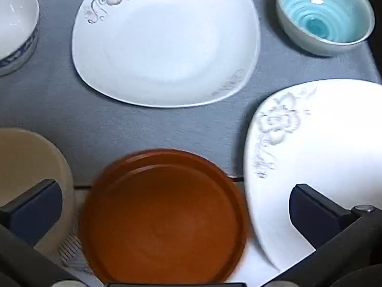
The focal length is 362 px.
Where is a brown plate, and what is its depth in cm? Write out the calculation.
Position in the image: (165, 216)
Endpoints: (78, 216), (249, 216)
Size in the image = 249 - 78 = 171 px
Actual size ~ 15.2 cm
Distance = focal length * actual size / size in the image = 362 * 15.2 / 171 = 32.2 cm
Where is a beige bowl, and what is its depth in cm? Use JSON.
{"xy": [6, 167], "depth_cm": 30.5}
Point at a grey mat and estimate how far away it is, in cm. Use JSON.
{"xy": [20, 109], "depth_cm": 36.6}
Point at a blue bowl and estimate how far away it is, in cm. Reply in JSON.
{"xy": [325, 18], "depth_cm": 43.2}
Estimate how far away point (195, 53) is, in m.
0.397
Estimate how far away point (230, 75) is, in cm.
36.5
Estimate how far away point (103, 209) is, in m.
0.311
